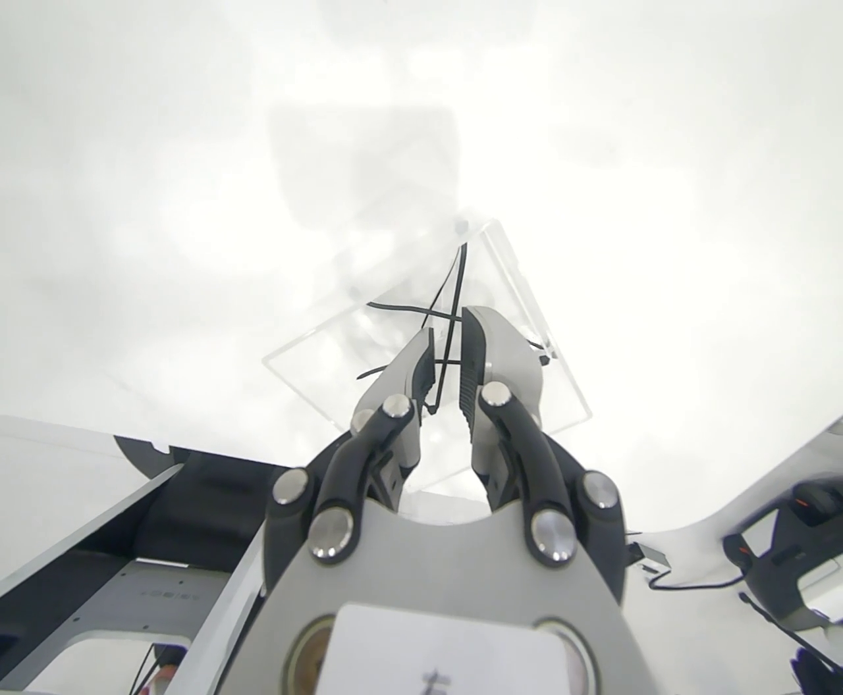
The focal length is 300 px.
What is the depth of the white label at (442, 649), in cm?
4.3
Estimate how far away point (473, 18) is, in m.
0.095
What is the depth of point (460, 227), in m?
0.126
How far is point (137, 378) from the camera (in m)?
0.154
